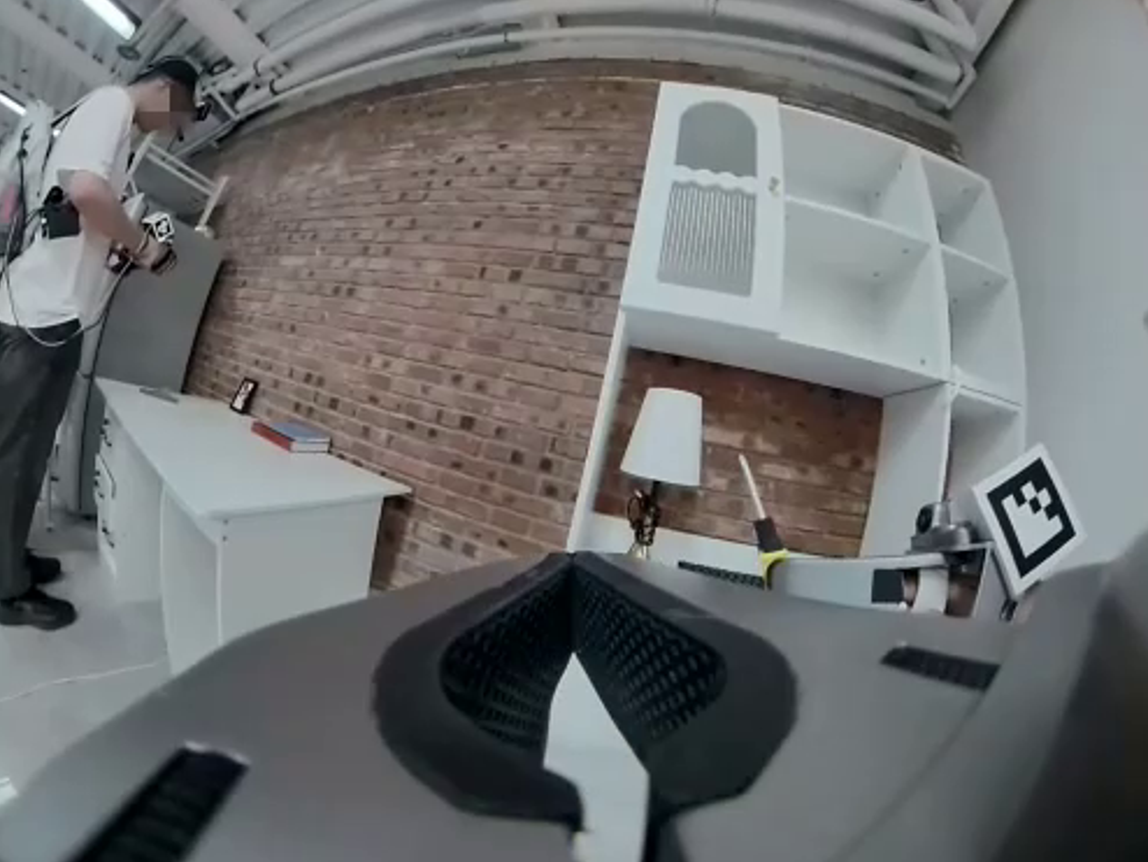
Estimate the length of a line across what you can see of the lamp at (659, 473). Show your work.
Actual span: about 13.1 cm
Endpoints: (630, 473), (700, 473)
Span in pixels = 700 - 630 = 70 px
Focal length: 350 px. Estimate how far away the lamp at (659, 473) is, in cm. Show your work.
Depth = focal length * actual span / span in pixels = 350 * 13.1 / 70 = 65.5 cm
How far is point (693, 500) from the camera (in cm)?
85.4
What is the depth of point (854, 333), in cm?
77.2
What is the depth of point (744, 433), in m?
0.858
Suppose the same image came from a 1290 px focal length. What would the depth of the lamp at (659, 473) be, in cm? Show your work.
Depth = focal length * actual span / span in pixels = 1290 * 13.1 / 70 = 241.4 cm
